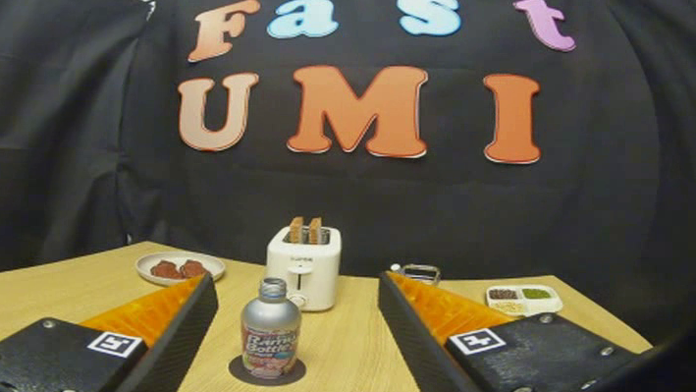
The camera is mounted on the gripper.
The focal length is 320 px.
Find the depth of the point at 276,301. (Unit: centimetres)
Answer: It's about 33.1 centimetres away.
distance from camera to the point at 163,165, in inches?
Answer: 35.1 inches, roughly.
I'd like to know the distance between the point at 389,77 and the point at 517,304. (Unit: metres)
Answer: I get 0.680 metres.
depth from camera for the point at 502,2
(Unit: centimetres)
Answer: That's 67.1 centimetres.
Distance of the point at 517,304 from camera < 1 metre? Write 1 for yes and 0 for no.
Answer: 1
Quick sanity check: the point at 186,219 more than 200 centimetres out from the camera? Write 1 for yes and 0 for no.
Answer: 0
